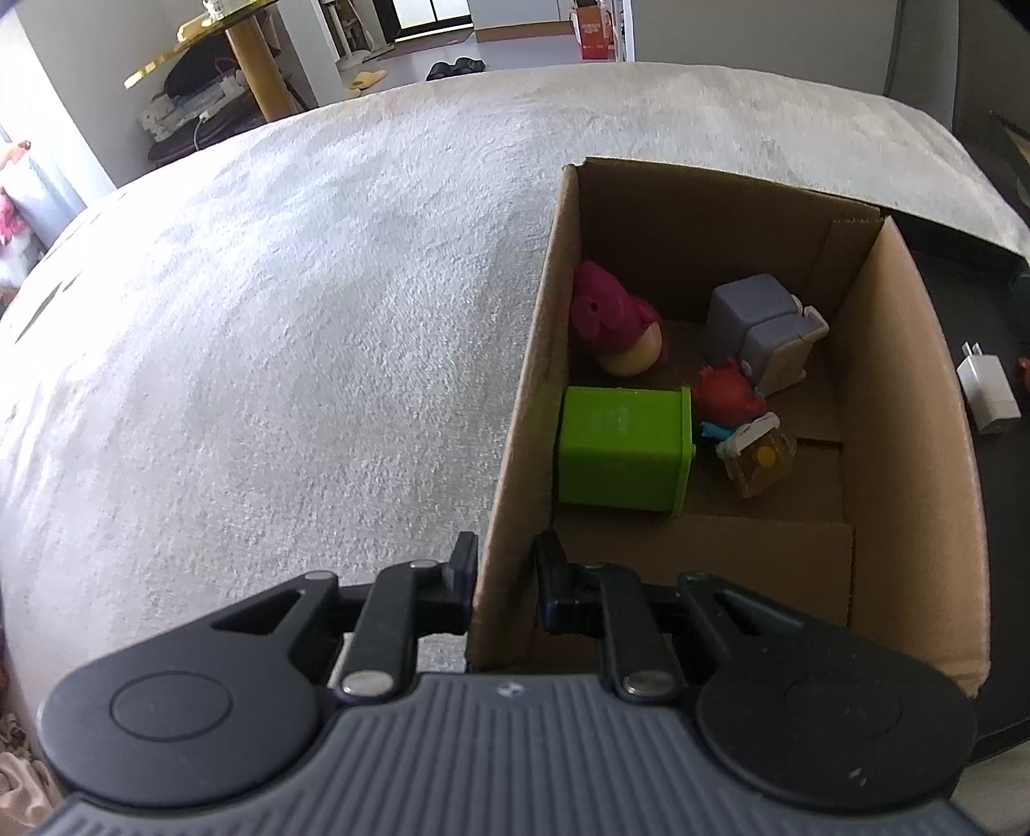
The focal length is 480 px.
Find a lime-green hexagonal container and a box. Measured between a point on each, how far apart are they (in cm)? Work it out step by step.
Lime-green hexagonal container: at (624, 442), depth ≈ 15.9 cm
Box: at (870, 538), depth ≈ 14.6 cm
Gap across the image ≈ 11.2 cm
Depth gap = 15.9 - 14.6 = 1.3 cm
Total distance = √(gap across the image² + depth gap²) = √(11.2² + 1.3²) = 11.3 cm
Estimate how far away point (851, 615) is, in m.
0.146
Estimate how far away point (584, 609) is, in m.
0.094
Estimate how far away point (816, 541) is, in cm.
16.3
